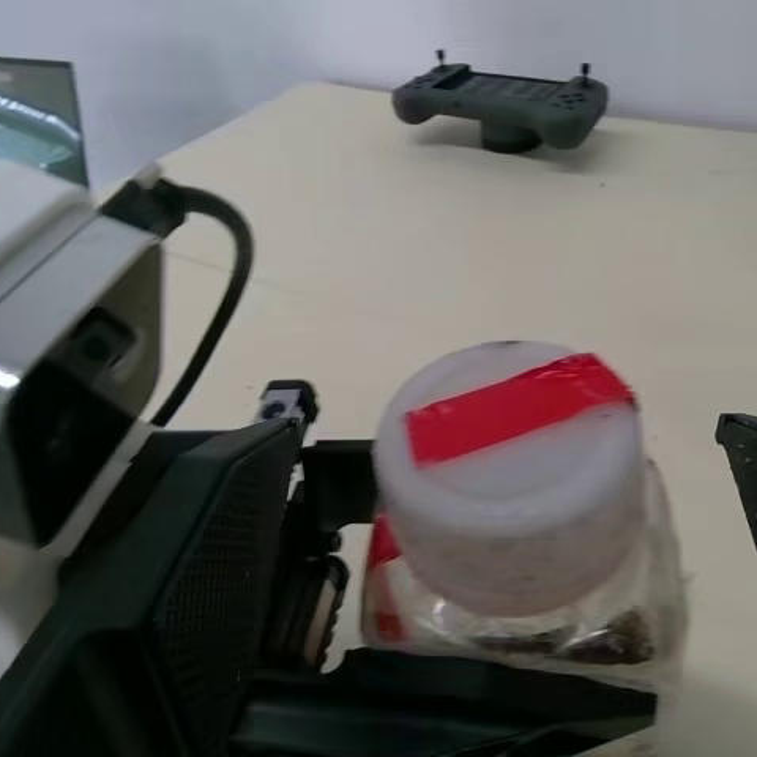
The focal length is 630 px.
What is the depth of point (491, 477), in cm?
9.2
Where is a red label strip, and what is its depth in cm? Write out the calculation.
Position in the image: (472, 421)
Edge pixels: (409, 439), (616, 375)
Span in the image = sqrt((616 - 409)^2 + (439 - 375)^2) = 217 px
Physical span ≈ 3.6 cm
Depth = focal length * physical span / span in the image = 630 * 3.6 / 217 = 10.5 cm
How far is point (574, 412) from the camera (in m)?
0.099
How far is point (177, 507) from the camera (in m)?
0.069
